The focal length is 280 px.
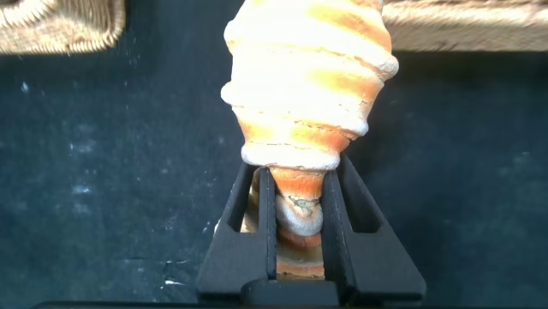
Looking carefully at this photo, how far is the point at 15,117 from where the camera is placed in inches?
8.50

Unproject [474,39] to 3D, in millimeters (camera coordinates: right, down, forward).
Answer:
(130, -75, 176)

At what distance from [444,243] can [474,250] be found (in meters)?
0.02

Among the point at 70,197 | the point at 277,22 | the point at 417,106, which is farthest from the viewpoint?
the point at 70,197

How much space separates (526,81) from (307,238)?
8.43 inches

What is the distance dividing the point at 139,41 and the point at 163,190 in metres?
0.11

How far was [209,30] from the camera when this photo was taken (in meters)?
0.20

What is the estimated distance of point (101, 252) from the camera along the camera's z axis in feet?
0.76

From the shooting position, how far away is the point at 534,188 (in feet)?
0.68

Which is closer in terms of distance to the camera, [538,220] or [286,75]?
[286,75]

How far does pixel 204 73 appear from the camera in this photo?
20.6cm

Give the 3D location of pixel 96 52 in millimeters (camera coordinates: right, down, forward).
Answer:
(-132, -78, 206)

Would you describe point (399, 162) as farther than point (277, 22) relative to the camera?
Yes

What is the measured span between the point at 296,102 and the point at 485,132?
0.628 ft

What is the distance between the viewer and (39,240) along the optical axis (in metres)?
0.23

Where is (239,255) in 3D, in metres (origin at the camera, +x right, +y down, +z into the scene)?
(-0.009, 0.025, 0.072)

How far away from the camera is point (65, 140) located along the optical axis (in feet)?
0.71

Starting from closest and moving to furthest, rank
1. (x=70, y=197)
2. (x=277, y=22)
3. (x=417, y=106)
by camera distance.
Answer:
(x=277, y=22)
(x=417, y=106)
(x=70, y=197)

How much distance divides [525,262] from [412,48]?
0.19m

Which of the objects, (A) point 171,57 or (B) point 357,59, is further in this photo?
(A) point 171,57

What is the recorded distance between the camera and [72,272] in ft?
0.77

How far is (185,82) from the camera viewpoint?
20.8 cm

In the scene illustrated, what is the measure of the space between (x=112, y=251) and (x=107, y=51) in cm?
15.9
